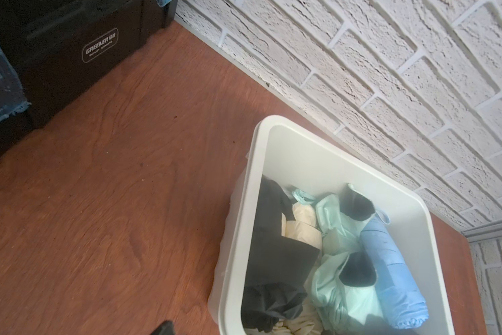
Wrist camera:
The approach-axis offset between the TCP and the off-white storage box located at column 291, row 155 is 8 inches.
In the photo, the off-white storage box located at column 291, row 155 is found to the right of the gripper.
